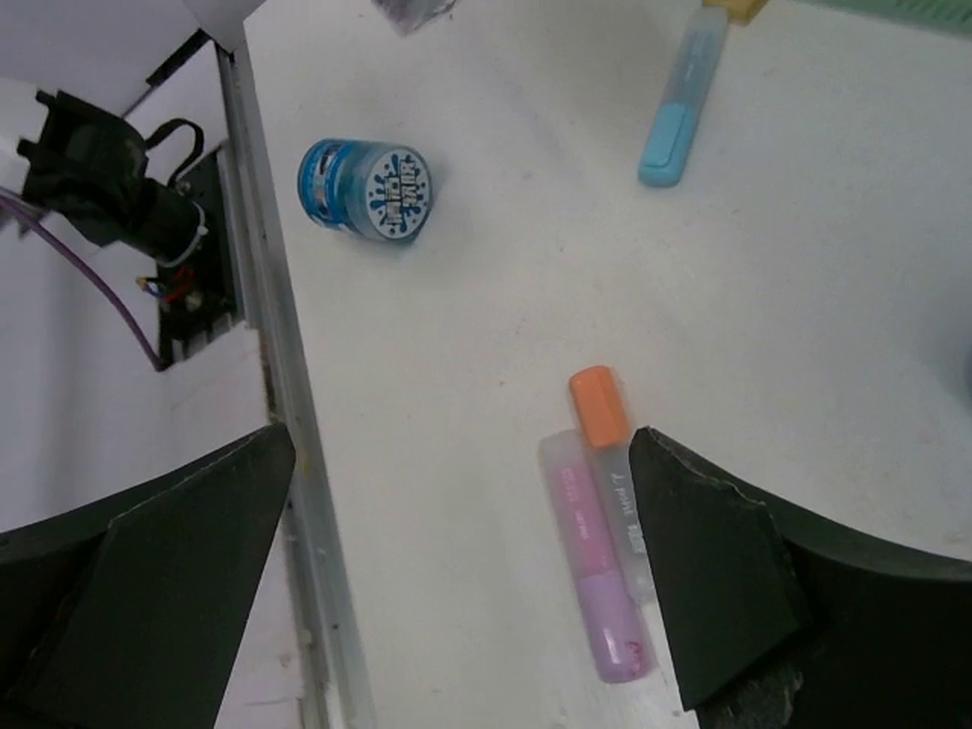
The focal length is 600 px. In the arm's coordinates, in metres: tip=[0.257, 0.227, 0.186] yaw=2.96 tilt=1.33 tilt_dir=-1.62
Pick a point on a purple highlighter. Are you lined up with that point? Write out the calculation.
Purple highlighter: pixel (618, 646)
Going straight down, the gripper lands at: (643, 530)
Error right in the picture ~ -0.011 m
Error up in the picture ~ -0.051 m
Picture right, in the arm's axes = (cos(yaw), sin(yaw)) = (cos(2.96), sin(2.96)) = (-0.984, 0.181)
Picture up, in the arm's axes = (-sin(yaw), cos(yaw)) = (-0.181, -0.984)
Move = error right * picture right + error up * picture up = -0.011 * (-0.984, 0.181) + (-0.051) * (-0.181, -0.984) = (0.020, 0.048) m
New position = tip + move = (0.257, 0.227) + (0.020, 0.048) = (0.277, 0.275) m
Length of the move = sqrt(0.020**2 + 0.048**2) = 0.052 m
Lined up (within 0.02 m)? 0.052 >= 0.02, so no
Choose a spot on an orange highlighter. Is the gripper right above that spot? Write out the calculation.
Orange highlighter: pixel (596, 394)
Going straight down, the gripper lands at: (643, 530)
Error right in the picture ~ -0.013 m
Error up in the picture ~ 0.066 m
Picture right, in the arm's axes = (cos(yaw), sin(yaw)) = (cos(2.96), sin(2.96)) = (-0.984, 0.181)
Picture up, in the arm's axes = (-sin(yaw), cos(yaw)) = (-0.181, -0.984)
Move = error right * picture right + error up * picture up = -0.013 * (-0.984, 0.181) + 0.066 * (-0.181, -0.984) = (0.001, -0.067) m
New position = tip + move = (0.257, 0.227) + (0.001, -0.067) = (0.258, 0.160) m
Length of the move = sqrt(0.001**2 + (-0.067)**2) = 0.067 m
Lined up (within 0.02 m)? 0.067 >= 0.02, so no
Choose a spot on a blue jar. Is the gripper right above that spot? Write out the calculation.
Blue jar: pixel (366, 189)
Going straight down, the gripper lands at: (643, 530)
Error right in the picture ~ -0.136 m
Error up in the picture ~ 0.211 m
Picture right, in the arm's axes = (cos(yaw), sin(yaw)) = (cos(2.96), sin(2.96)) = (-0.984, 0.181)
Picture up, in the arm's axes = (-sin(yaw), cos(yaw)) = (-0.181, -0.984)
Move = error right * picture right + error up * picture up = -0.136 * (-0.984, 0.181) + 0.211 * (-0.181, -0.984) = (0.096, -0.232) m
New position = tip + move = (0.257, 0.227) + (0.096, -0.232) = (0.353, -0.005) m
Length of the move = sqrt(0.096**2 + (-0.232)**2) = 0.251 m
Lined up (within 0.02 m)? 0.251 >= 0.02, so no
